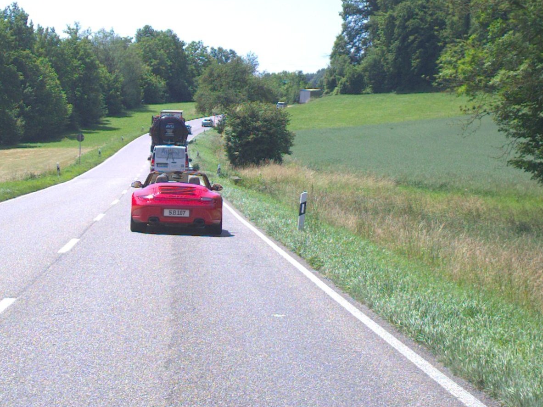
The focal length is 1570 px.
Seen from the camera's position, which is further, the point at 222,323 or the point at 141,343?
the point at 222,323

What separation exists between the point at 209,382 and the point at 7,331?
10.9 feet

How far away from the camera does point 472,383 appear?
11319mm

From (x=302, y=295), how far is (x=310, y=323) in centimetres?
315

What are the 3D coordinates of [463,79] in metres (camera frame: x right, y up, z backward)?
(7.54, 4.85, -62.13)

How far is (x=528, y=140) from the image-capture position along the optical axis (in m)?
65.0

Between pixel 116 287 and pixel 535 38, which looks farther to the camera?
pixel 535 38

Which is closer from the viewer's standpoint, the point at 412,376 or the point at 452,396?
the point at 452,396

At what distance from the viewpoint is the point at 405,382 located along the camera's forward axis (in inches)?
442

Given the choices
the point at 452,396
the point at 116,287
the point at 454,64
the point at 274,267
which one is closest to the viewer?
the point at 452,396

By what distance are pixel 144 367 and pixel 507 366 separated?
8.62 feet

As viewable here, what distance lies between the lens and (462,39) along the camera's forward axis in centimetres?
6546

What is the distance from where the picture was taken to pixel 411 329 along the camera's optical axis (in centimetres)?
1462

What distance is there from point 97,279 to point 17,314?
442cm

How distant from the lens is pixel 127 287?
60.7ft

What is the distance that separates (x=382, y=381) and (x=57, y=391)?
243 centimetres

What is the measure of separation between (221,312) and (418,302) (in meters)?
1.97

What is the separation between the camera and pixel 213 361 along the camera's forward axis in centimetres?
1179

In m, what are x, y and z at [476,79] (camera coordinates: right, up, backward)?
(7.76, 4.69, -59.94)

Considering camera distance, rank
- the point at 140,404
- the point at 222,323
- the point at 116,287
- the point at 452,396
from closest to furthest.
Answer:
the point at 140,404, the point at 452,396, the point at 222,323, the point at 116,287

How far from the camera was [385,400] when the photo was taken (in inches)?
404

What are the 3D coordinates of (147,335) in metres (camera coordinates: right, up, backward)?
(-1.07, -1.13, -13.53)

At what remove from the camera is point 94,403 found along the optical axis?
9723 millimetres
